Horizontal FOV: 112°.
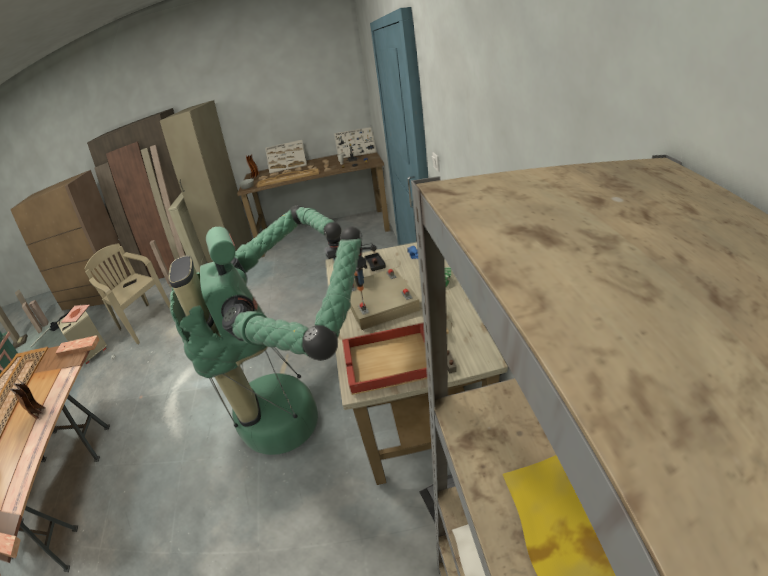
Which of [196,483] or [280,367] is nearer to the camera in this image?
[196,483]

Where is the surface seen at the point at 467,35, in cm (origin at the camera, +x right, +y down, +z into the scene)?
(29.2, -88.4, 115.3)

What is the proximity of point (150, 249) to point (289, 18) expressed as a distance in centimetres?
297.0

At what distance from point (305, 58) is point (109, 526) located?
4470mm

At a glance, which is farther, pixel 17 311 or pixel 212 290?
pixel 17 311

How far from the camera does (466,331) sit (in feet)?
5.632

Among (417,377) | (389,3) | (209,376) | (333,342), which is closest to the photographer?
(333,342)

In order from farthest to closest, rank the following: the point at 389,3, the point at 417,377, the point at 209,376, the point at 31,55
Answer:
1. the point at 31,55
2. the point at 389,3
3. the point at 209,376
4. the point at 417,377

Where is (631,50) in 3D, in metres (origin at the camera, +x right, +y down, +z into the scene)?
(0.437, -0.419, 0.504)

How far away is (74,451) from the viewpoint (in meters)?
2.155

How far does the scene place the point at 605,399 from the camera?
189 mm

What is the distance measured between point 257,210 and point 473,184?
4356 millimetres

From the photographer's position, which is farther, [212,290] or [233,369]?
[233,369]

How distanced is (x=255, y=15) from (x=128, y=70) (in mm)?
1554

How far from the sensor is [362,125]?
417.2 centimetres

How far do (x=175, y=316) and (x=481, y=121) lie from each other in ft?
4.923

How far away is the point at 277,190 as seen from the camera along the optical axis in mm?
4420

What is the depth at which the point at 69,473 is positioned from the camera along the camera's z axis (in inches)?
78.31

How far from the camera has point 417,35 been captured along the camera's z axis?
169.7cm

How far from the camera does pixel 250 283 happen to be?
12.345 ft

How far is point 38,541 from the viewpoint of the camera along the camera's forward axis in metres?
1.273

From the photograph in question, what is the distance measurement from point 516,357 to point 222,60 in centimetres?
443.4

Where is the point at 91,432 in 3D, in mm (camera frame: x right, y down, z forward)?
(-2283, 1128, 2313)
